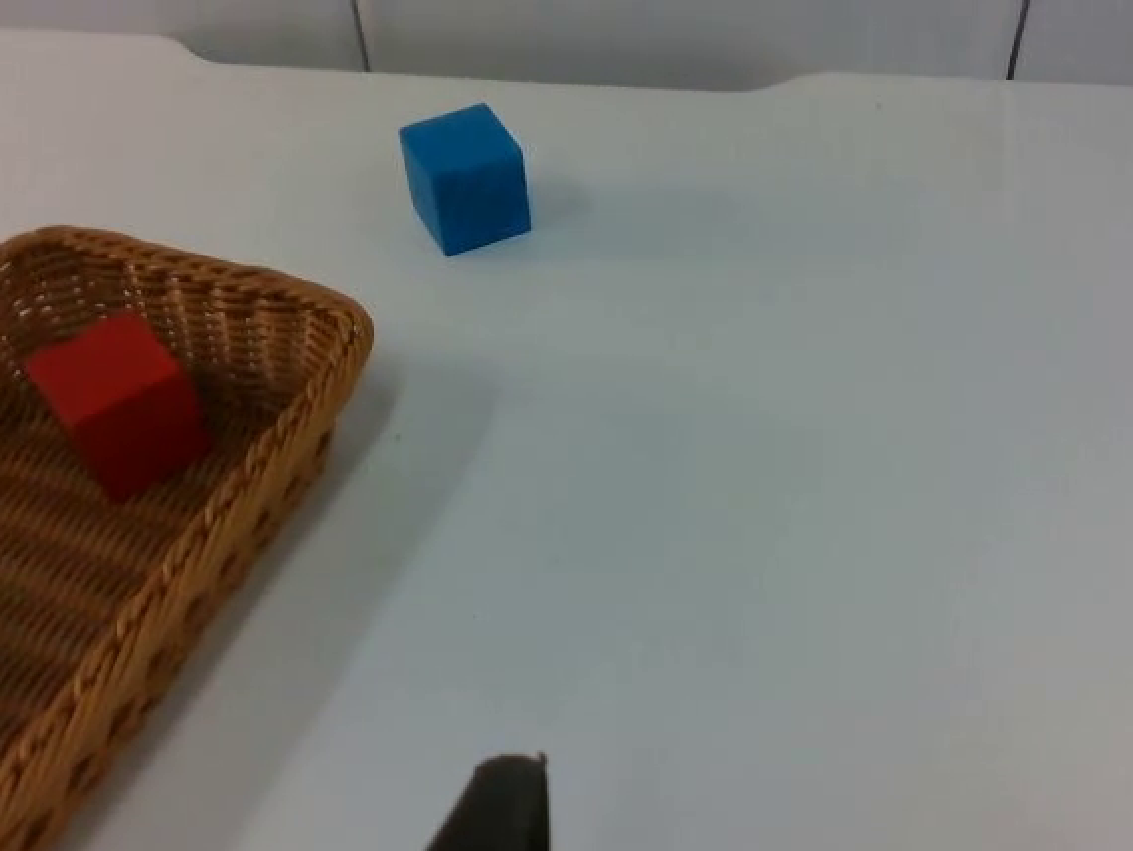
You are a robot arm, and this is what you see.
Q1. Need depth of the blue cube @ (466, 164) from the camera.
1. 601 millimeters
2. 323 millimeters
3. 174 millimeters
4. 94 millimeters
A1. 1

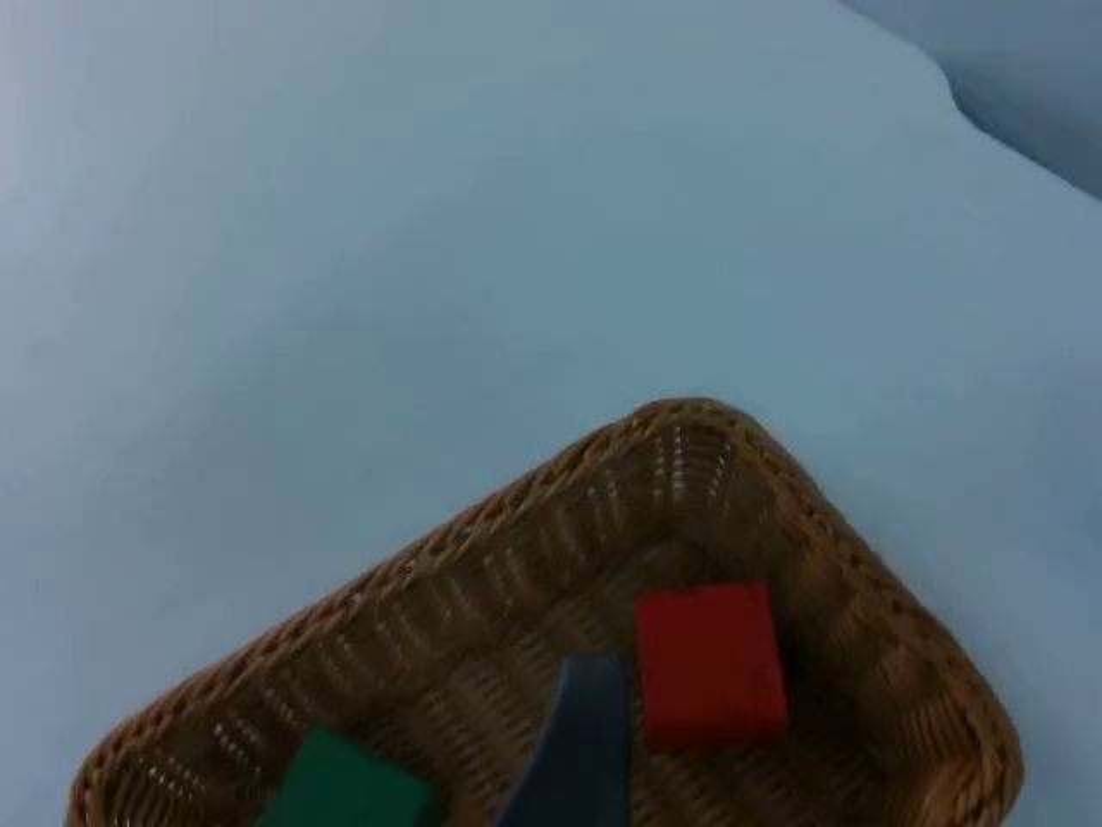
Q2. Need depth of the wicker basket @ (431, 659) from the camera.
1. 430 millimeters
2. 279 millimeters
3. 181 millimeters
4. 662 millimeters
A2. 1

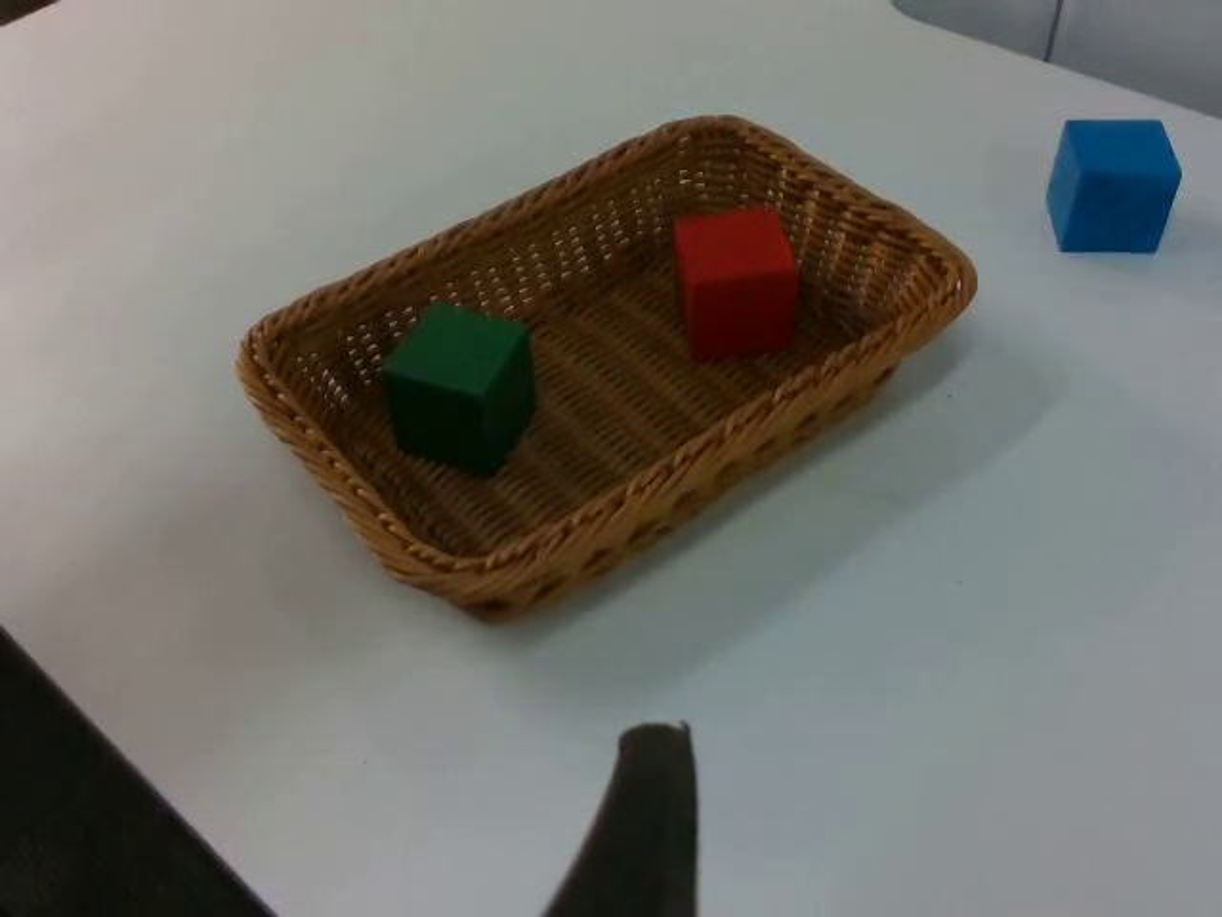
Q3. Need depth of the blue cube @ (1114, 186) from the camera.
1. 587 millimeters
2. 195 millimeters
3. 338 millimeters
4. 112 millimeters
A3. 1

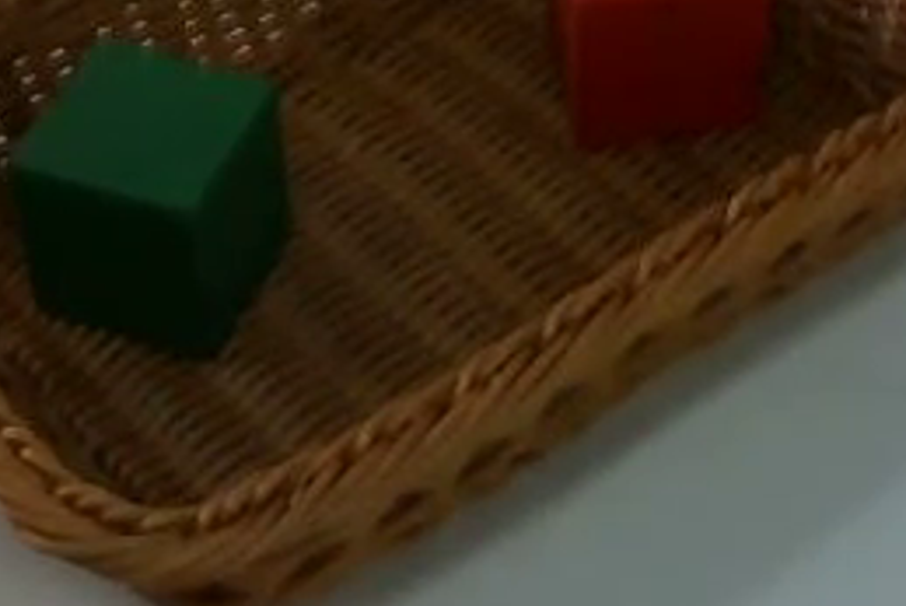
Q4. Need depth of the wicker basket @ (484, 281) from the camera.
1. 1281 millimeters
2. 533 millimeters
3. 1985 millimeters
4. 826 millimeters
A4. 2

